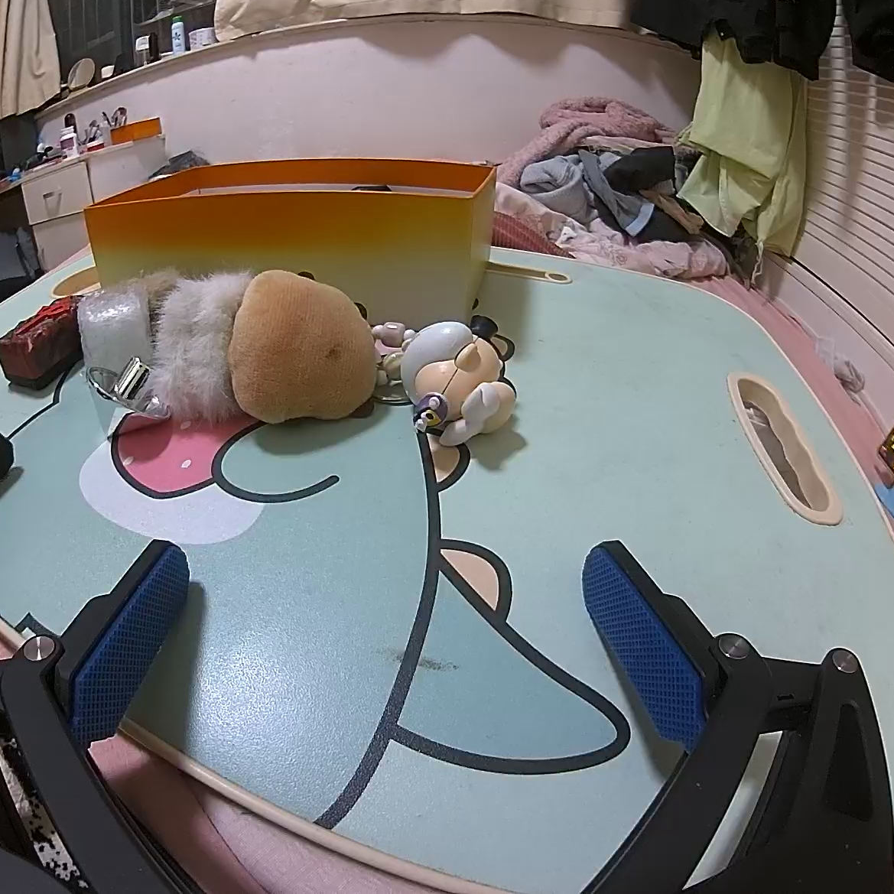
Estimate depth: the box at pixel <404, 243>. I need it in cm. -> Around 20.8 centimetres.
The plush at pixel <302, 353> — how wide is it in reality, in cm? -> Around 5.3 centimetres.
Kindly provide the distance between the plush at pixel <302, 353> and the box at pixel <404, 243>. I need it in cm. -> Around 8.6 centimetres.
